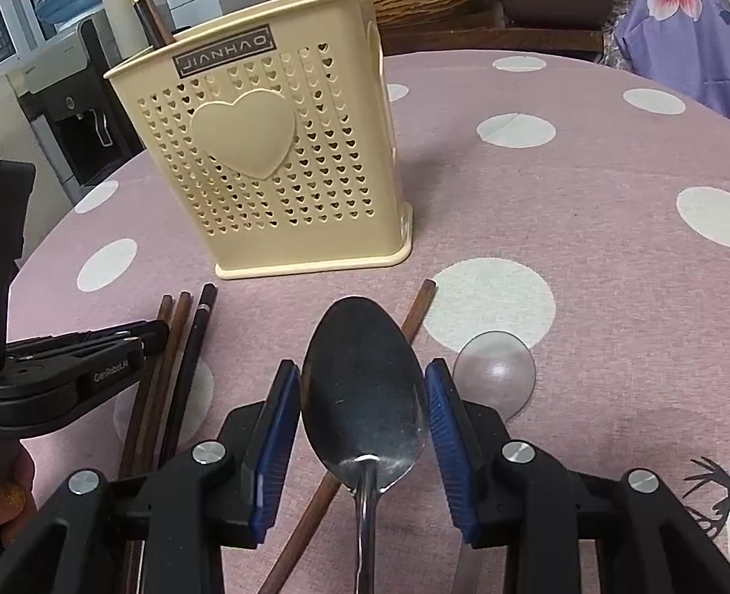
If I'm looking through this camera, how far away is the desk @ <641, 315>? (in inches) About 7.3 in.
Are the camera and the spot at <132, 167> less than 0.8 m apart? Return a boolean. True
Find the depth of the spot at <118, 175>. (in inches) About 19.4 in.
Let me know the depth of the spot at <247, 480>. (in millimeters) About 76 mm.
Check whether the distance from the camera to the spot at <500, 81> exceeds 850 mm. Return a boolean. False
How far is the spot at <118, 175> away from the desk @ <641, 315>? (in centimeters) About 59.0 cm.
